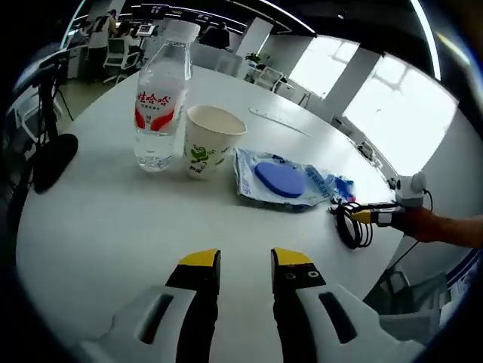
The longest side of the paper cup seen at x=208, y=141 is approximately 3.8 inches.
